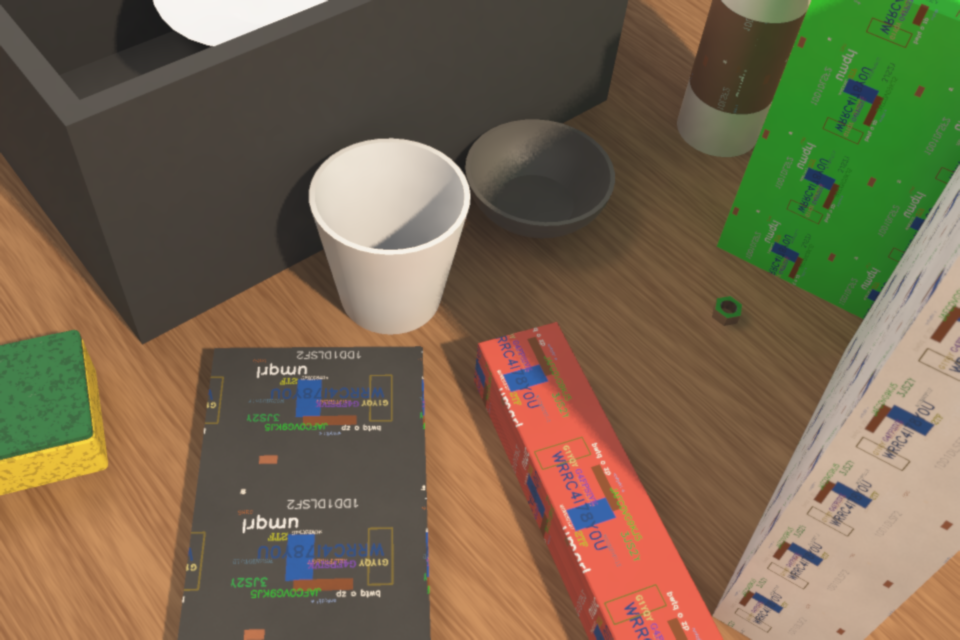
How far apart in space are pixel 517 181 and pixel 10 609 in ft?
1.311

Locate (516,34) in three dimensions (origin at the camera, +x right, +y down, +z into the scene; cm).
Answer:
(2.3, -17.8, 62.2)

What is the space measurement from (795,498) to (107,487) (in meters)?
0.350

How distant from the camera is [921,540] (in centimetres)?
37.9

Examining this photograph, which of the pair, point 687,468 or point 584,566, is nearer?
point 584,566

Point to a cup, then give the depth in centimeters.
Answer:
(389, 215), 61.3 centimeters

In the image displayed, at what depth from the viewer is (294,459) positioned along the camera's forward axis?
20.72 inches

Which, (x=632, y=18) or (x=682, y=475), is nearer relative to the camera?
(x=682, y=475)

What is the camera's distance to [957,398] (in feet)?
1.054

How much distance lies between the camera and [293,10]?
62.4cm

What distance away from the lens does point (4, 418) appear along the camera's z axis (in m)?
0.507

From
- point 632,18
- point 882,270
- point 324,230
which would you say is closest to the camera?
point 324,230

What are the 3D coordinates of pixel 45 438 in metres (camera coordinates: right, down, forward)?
(-0.219, 0.060, 0.502)

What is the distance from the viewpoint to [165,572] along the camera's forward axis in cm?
50.4

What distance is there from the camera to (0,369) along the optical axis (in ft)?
1.720

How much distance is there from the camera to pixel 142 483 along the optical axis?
0.533 m

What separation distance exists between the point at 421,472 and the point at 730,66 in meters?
0.343

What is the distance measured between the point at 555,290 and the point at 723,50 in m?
0.195

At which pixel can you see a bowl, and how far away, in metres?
(539, 177), 0.687 metres
